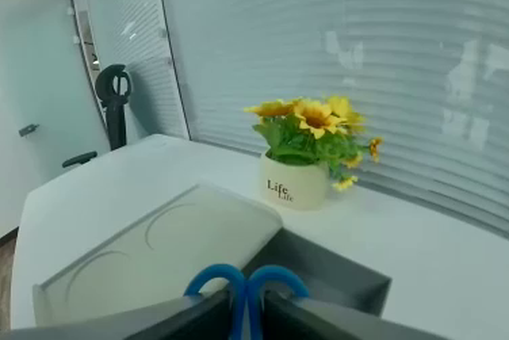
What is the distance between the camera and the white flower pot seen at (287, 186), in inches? Maybe 12.1 in.
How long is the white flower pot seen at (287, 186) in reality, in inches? About 4.3 in, I think.
